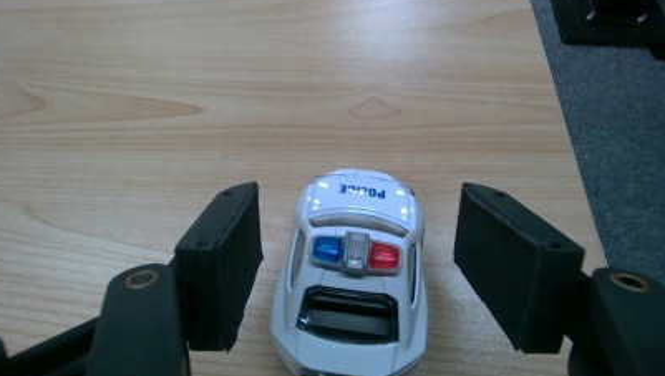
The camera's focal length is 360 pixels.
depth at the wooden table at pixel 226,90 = 15.9 centimetres
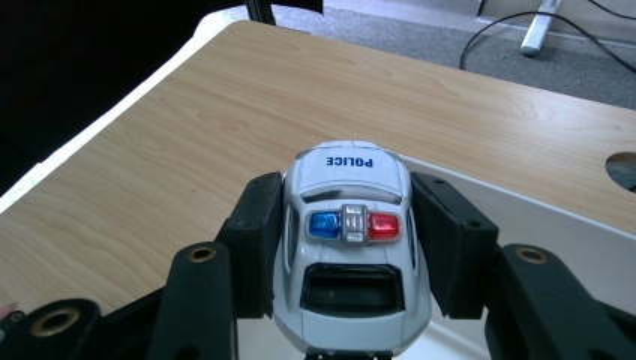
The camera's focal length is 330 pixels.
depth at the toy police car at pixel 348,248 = 7.7 centimetres
